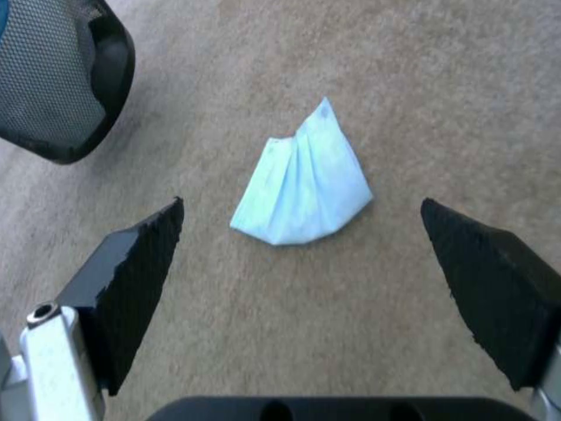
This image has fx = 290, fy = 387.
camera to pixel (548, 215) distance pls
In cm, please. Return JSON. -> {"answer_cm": 18.4}
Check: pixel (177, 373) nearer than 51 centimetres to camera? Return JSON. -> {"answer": true}
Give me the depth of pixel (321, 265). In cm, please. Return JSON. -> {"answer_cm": 23.9}
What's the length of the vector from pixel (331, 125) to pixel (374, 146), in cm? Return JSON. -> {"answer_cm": 4.6}
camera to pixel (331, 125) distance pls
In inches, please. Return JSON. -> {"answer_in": 9.4}
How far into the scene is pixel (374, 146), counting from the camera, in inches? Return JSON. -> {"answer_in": 10.1}
